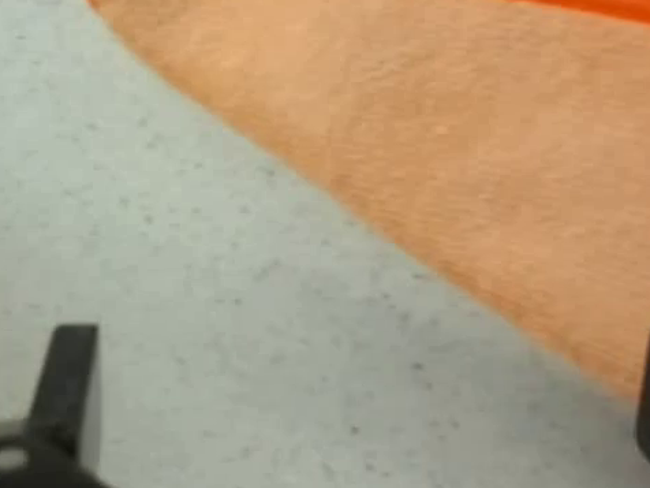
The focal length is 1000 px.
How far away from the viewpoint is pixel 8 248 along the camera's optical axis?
333 mm

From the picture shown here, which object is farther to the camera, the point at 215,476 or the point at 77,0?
the point at 215,476

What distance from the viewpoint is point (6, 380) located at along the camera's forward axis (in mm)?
362

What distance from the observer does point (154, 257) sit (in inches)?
11.58

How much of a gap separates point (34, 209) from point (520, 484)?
169 millimetres

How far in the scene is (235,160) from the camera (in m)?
0.26

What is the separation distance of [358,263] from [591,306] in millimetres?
57

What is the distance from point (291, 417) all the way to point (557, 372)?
8.2 cm

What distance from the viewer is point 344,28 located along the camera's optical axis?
0.23 meters

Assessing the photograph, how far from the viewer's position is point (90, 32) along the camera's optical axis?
27.5cm

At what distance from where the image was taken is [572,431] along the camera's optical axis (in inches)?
9.46

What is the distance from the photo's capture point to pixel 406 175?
0.24 m

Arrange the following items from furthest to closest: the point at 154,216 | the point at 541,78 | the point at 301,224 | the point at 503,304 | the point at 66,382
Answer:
1. the point at 154,216
2. the point at 301,224
3. the point at 503,304
4. the point at 541,78
5. the point at 66,382

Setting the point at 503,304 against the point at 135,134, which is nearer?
the point at 503,304

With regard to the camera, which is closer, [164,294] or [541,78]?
[541,78]

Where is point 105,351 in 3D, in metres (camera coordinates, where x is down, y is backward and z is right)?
(0.036, -0.324, -0.072)

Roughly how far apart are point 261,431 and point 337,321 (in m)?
0.05

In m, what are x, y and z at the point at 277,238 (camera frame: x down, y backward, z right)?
(-0.001, -0.266, -0.013)

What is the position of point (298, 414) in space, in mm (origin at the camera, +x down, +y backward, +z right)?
(48, -285, -8)

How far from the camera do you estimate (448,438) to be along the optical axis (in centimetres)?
26.0

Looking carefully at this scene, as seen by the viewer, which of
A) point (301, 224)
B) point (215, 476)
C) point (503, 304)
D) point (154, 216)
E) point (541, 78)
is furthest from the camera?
point (215, 476)

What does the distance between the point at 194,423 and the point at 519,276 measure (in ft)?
0.41

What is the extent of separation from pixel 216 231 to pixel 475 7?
0.324 ft
